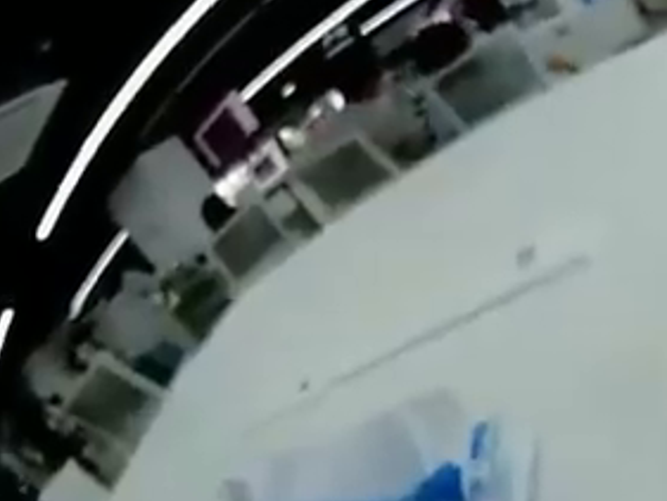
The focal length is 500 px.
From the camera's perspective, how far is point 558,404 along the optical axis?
7.07 inches

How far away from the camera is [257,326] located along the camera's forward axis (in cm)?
72.2

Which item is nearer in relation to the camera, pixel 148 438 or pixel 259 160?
pixel 148 438

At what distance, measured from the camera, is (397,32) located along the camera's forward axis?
199.85 inches

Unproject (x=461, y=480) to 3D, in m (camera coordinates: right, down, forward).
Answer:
(0.035, 0.066, 0.131)

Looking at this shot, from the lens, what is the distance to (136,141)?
5183 millimetres

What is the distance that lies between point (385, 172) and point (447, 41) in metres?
0.648

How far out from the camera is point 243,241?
9.467 ft

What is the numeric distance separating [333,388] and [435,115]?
1918 millimetres

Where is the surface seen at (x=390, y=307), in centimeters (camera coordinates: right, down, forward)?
(4.6, 4.6, 40.3)

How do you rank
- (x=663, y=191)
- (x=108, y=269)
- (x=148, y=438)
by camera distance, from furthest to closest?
(x=108, y=269)
(x=148, y=438)
(x=663, y=191)

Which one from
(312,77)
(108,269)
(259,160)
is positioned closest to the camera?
(312,77)

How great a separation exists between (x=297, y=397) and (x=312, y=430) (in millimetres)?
69

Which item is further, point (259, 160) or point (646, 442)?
point (259, 160)

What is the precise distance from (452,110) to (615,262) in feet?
6.276

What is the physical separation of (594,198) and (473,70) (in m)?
1.805

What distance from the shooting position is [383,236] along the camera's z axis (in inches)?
24.05

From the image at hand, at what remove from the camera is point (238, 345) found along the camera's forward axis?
729 mm

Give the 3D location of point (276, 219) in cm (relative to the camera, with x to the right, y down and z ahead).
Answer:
(-33.1, -18.0, 288.2)

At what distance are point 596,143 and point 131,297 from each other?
3.731 metres

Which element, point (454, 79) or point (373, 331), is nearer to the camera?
point (373, 331)

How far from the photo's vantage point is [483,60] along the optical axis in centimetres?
190.8

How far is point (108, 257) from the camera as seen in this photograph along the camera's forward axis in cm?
523.1
